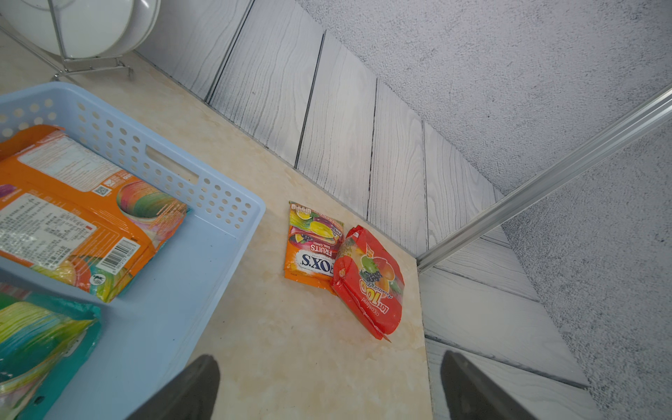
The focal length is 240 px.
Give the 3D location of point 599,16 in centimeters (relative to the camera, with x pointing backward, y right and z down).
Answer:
(-35.1, 39.8, -28.7)

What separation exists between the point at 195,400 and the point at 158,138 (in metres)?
0.314

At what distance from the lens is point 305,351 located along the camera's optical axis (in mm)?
329

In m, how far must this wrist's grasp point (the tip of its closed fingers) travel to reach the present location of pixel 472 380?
0.049

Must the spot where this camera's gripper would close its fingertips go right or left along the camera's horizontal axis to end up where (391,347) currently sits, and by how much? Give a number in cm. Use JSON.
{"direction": "right", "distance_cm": 10.8}

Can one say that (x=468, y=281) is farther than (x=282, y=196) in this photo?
Yes

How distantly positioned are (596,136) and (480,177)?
187mm

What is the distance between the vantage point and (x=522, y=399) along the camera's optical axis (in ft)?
1.182

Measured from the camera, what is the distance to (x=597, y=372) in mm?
314

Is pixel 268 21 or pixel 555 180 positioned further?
pixel 555 180

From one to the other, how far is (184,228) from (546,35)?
0.614 m

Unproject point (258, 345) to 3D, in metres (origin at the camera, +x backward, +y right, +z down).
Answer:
(-0.299, -0.092, 0.144)

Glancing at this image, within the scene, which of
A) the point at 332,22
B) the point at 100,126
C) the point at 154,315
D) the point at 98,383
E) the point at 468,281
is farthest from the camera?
the point at 468,281

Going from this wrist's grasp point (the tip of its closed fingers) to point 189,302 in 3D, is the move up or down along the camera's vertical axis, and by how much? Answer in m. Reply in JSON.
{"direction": "down", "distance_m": 0.037}

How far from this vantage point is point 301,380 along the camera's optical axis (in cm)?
30.5

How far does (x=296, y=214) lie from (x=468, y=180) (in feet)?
1.289

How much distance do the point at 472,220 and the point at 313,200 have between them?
0.389 meters

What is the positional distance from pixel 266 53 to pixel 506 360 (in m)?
0.669

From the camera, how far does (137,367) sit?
22.8cm

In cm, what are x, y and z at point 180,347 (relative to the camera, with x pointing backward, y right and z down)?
(-25.2, -16.2, 12.3)

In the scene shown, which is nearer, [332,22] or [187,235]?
[187,235]

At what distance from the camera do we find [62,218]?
23.1cm

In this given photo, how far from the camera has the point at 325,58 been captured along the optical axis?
437 mm

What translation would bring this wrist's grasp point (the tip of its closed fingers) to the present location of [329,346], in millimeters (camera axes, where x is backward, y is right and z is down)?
(-258, -4, 121)

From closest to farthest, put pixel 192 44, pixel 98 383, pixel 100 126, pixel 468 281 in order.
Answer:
1. pixel 98 383
2. pixel 100 126
3. pixel 192 44
4. pixel 468 281

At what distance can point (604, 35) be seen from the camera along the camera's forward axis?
0.361 m

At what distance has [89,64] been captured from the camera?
0.367 m
